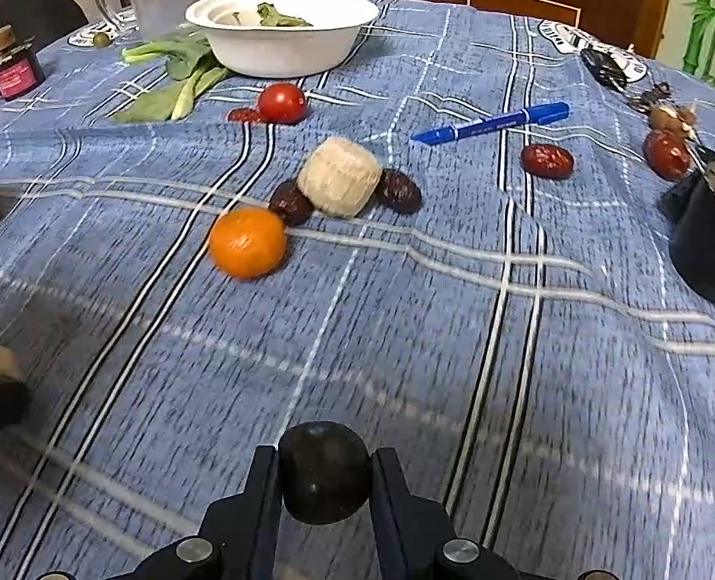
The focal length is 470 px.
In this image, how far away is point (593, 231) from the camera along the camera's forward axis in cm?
22.3

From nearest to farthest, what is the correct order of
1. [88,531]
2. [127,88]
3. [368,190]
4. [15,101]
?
[88,531] < [368,190] < [127,88] < [15,101]

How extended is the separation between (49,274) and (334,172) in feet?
0.519

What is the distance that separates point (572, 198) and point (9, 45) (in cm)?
57.3

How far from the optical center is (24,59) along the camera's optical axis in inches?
15.36

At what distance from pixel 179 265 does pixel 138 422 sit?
82 millimetres

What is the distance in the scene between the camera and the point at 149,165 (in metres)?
0.271

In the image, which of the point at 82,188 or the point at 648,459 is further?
the point at 82,188

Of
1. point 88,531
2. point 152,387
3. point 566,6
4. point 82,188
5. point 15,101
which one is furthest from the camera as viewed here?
point 566,6

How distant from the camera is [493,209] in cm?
21.9

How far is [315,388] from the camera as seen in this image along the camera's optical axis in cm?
16.8

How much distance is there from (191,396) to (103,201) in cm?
15.1

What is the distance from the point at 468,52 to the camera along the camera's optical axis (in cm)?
37.5

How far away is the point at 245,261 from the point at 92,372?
8.1 cm

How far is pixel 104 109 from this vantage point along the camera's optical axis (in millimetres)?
323

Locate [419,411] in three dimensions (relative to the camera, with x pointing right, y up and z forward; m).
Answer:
(0.022, -0.043, 0.162)

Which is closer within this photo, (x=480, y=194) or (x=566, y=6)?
(x=480, y=194)

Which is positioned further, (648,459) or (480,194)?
(480,194)

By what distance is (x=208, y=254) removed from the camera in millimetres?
217

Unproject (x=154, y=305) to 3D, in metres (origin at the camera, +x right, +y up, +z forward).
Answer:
(-0.091, -0.006, 0.197)

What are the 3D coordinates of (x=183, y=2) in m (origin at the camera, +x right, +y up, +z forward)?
(-0.166, 0.296, 0.385)

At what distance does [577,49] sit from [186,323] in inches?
17.53

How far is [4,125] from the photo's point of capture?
35.5cm
